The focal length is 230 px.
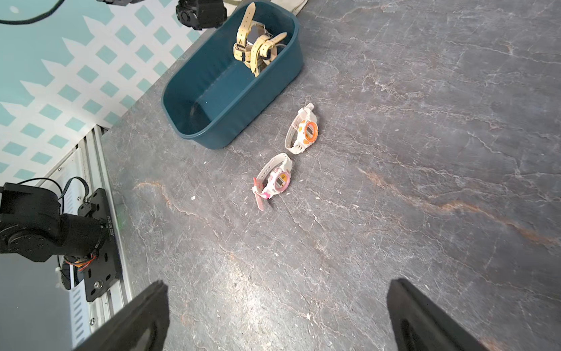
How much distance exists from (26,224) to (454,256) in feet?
1.700

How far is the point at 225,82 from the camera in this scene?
43.9cm

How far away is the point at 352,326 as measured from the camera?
0.234 m

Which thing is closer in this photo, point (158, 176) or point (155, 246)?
point (155, 246)

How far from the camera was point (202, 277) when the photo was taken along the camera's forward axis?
1.038 ft

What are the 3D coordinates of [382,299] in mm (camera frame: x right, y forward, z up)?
(104, 232, -117)

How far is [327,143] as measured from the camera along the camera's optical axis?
314 mm

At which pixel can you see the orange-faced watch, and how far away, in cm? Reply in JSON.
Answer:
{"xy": [305, 130], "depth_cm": 30.1}

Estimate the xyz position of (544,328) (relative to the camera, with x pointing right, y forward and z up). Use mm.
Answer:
(213, 188, -115)

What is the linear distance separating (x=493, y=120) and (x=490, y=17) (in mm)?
144

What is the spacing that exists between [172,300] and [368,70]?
419 millimetres

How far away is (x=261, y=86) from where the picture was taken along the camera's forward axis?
13.05 inches

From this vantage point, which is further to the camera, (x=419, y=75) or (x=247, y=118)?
(x=247, y=118)

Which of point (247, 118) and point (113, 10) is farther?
point (113, 10)

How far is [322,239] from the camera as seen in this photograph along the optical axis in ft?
0.896

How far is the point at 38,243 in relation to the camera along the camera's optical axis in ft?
1.043

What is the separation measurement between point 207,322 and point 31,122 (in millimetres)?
600

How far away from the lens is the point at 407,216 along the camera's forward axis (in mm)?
249
